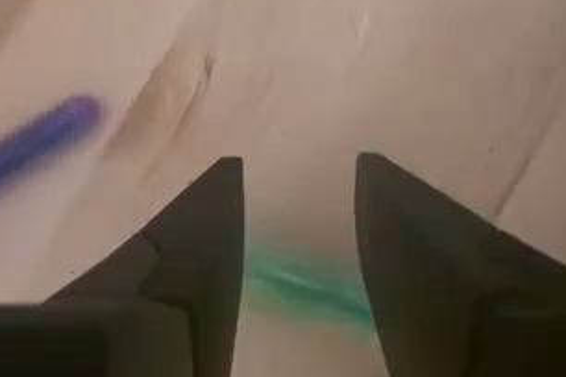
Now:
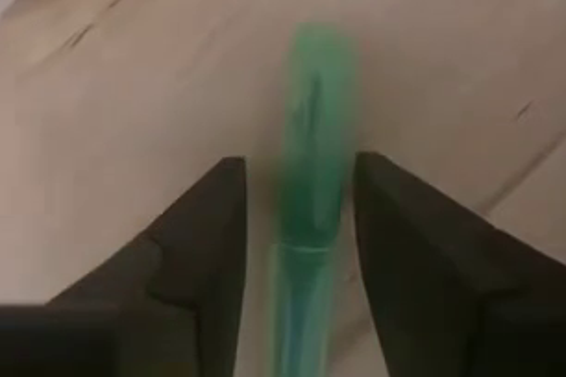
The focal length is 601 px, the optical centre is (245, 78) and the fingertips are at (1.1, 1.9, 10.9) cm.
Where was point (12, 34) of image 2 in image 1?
[109, 170]
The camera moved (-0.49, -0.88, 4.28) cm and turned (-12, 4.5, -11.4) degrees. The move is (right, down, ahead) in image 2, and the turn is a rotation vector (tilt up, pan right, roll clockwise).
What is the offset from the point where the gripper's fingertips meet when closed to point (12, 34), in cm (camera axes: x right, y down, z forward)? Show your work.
Match in image 1: (109, 170)
Lens distortion: small
Without the rotation = (109, 170) rotated by (12, -4.5, 11.4) degrees = (56, 11)
Disparity in x = 56 − 12 = 44 px
Pixels from centre = 56 − 245 = -189 px
Depth = (focal length × move right − pixels from centre × move ahead) / disparity = (601 × (-0.49) − (-189) × 4.28) / 44 = (-294.49 − (-808.92)) / 44 = 514.43 / 44 = 11.7 cm
Right of the camera = (x − centre x) × depth / focal length = (12 − 245) × 11.7 / 601 = -4.5 cm
Down from the camera = (y − centre y) × depth / focal length = (34 − 78) × 11.7 / 601 = -0.9 cm
Offset = (right, down, depth) − fingertips = (-4.5, -0.9, 11.7) − (1.1, 1.9, 10.9) = (-5.6, -2.8, 0.8) cm
Would closing now pinch that exact spot? no
